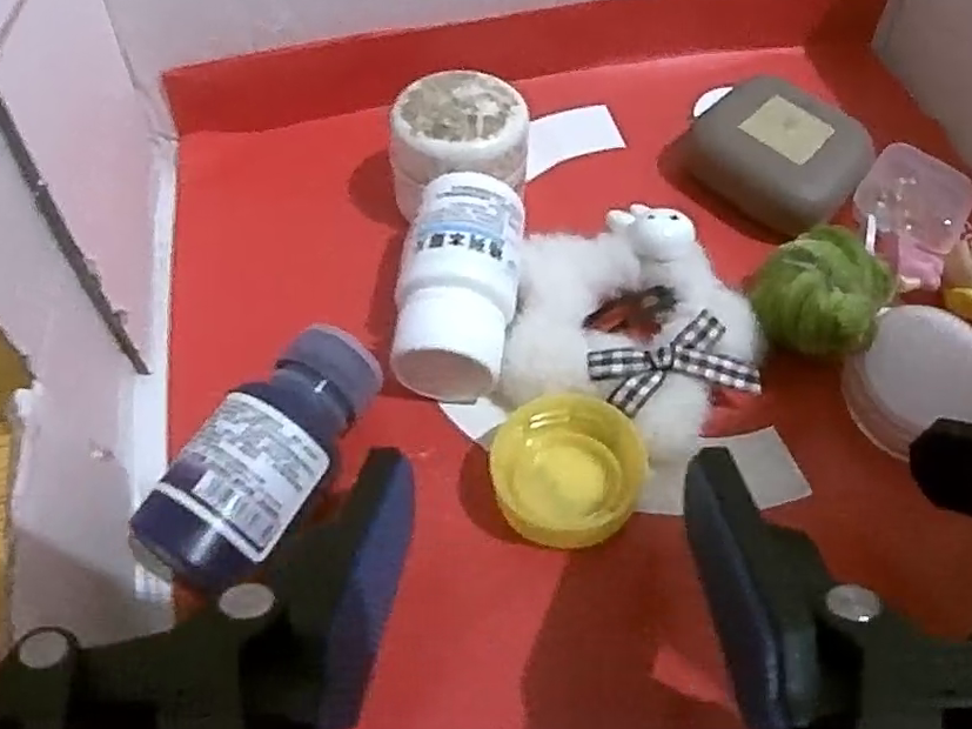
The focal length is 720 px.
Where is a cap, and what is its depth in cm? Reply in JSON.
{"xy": [451, 335], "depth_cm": 14.1}
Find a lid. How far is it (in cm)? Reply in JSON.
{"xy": [569, 462], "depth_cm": 13.8}
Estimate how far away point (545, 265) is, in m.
0.167
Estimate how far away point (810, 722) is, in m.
0.061
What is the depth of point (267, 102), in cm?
20.4
